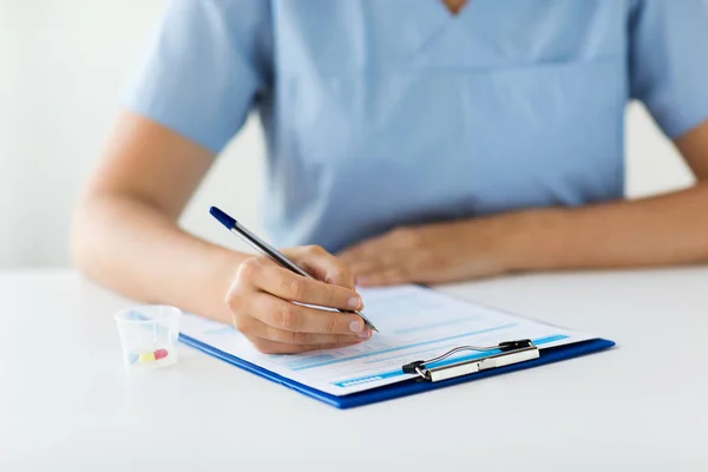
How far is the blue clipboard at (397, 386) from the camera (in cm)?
103.1
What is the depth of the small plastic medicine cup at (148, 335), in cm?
107.9
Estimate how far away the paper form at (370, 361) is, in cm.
110.5
